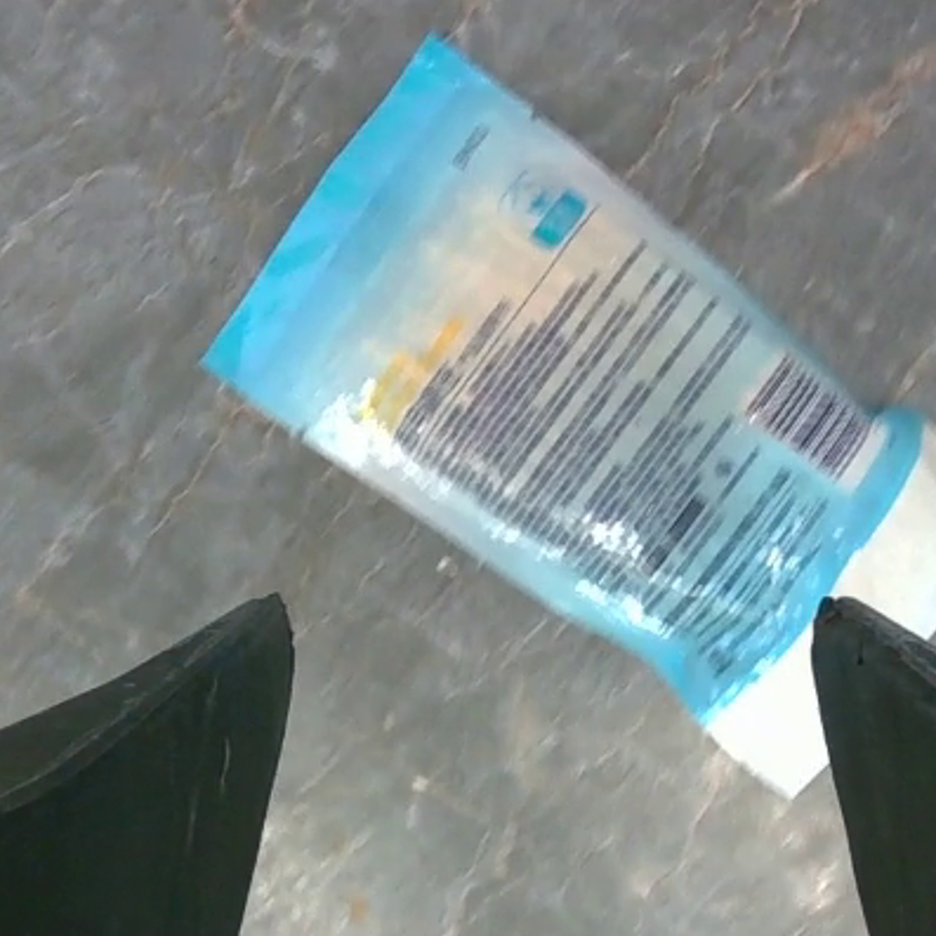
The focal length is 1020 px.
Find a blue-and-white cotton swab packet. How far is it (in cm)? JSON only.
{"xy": [493, 335], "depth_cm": 23.6}
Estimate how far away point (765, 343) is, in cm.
23.2
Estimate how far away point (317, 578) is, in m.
0.244
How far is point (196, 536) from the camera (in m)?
0.243
